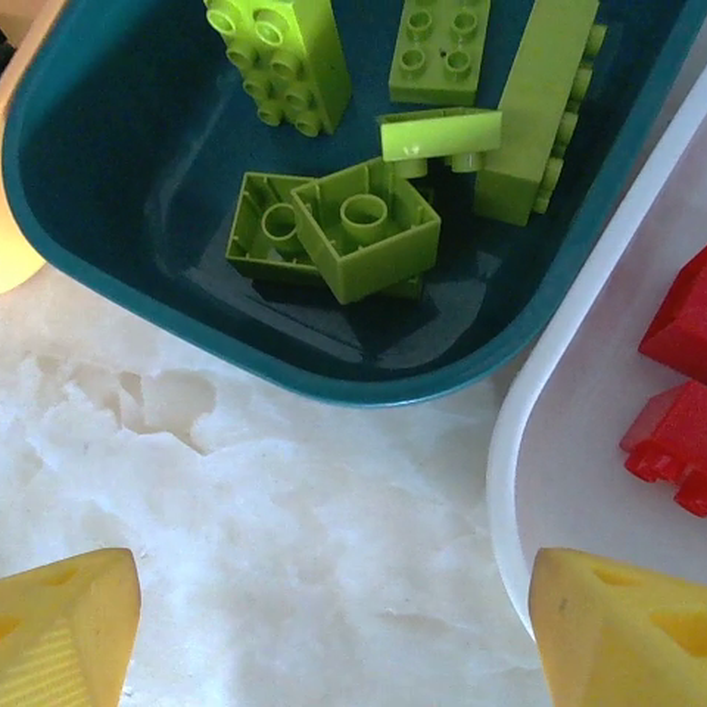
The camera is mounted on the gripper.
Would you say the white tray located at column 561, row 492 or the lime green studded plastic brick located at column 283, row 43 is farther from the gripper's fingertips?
lime green studded plastic brick

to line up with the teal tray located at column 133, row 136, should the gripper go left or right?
left

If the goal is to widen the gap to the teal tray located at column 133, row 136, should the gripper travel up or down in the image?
down

